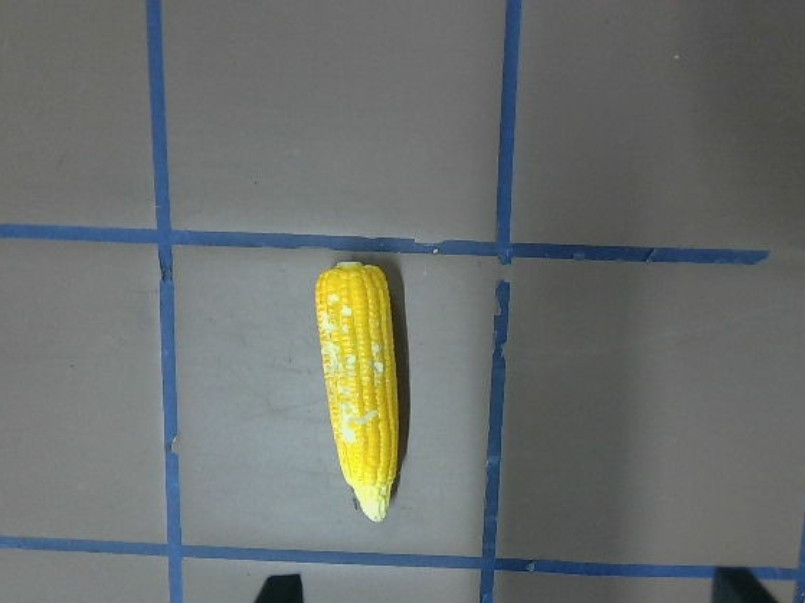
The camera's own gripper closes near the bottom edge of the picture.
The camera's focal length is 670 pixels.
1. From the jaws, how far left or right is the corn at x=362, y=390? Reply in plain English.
Laterally, the corn at x=362, y=390 lies away from the gripper tips by 72 mm left.
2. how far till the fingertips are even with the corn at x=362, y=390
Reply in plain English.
The approach-axis offset between the TCP and the corn at x=362, y=390 is 279 mm.
